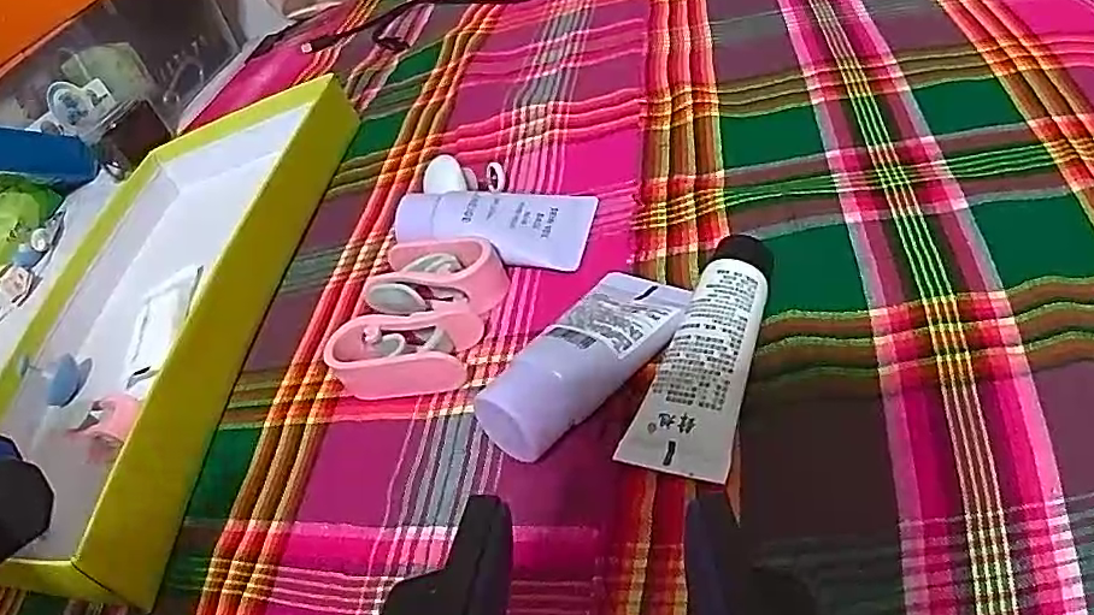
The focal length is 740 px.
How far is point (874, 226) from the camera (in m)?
0.212
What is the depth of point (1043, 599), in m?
0.125
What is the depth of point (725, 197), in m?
0.239
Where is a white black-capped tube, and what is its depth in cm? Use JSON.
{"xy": [711, 367], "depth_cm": 18.2}
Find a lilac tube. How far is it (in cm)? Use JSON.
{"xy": [584, 361], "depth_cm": 18.7}
